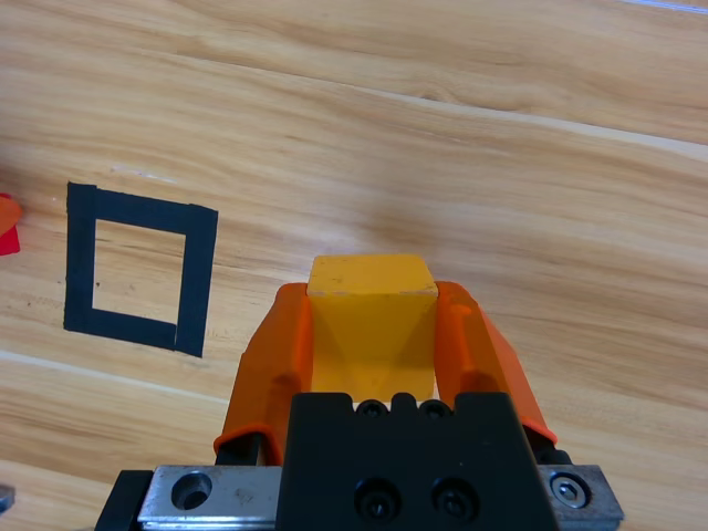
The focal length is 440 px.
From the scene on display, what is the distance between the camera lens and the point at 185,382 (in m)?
0.304

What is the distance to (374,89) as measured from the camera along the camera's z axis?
25.2 cm

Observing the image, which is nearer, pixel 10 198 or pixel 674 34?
pixel 674 34

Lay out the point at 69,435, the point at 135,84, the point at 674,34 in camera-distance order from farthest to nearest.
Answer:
the point at 69,435 → the point at 135,84 → the point at 674,34

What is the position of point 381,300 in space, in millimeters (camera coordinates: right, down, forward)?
(8, 8, 135)

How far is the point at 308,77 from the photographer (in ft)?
0.832

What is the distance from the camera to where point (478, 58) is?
0.243 m

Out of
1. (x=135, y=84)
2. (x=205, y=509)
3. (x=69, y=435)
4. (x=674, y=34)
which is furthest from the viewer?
(x=69, y=435)

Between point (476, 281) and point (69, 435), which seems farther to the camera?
point (69, 435)

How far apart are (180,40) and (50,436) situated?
29.8 centimetres

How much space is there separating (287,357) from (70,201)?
0.255 meters

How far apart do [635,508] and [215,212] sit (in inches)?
13.61

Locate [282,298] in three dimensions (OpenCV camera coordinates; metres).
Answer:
(-0.022, 0.007, 0.135)

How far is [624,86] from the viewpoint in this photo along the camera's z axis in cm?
23.9

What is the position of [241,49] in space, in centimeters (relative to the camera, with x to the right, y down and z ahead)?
(-6.6, -13.3, 25.4)

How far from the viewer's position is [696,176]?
0.246m

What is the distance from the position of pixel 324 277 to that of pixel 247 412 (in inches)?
2.40

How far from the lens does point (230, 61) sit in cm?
25.6

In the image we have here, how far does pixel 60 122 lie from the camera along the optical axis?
273mm

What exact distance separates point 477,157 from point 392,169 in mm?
50

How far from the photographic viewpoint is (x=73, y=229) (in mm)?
287

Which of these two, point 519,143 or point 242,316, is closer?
point 519,143

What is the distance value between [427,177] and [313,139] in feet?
0.237
